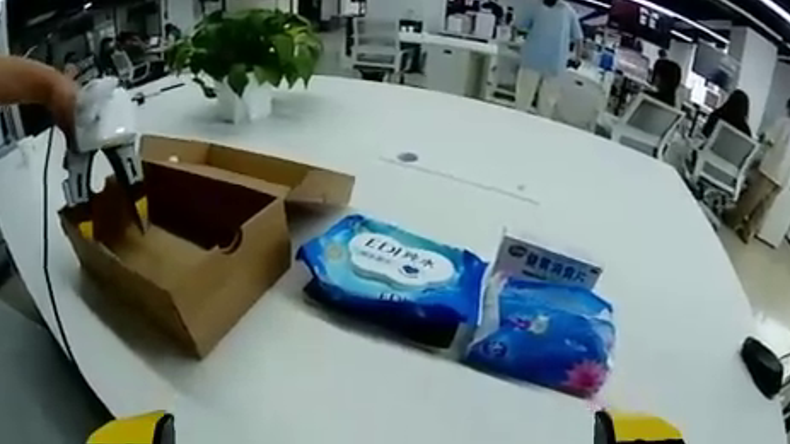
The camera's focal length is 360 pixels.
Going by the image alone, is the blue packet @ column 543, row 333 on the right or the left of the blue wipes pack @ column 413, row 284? Right
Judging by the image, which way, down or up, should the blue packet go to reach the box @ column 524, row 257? Up
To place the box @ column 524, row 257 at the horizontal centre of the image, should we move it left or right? Left
